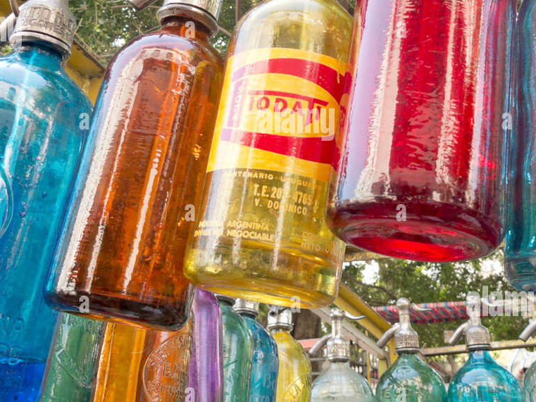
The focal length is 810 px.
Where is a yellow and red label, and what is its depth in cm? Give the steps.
Pixel: (279, 112)
Edge pixels: (208, 170), (339, 61)
Size in the image = sqrt((339 - 208)**2 + (170 - 61)**2) = 170 px
Physical size ~ 11.4 cm
Depth = focal length * physical size / size in the image = 810 * 11.4 / 170 = 54.3 cm
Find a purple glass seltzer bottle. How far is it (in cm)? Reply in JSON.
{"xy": [204, 374], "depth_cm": 80.1}
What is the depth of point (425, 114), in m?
0.47
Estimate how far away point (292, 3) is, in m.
0.60
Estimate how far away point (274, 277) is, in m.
0.51
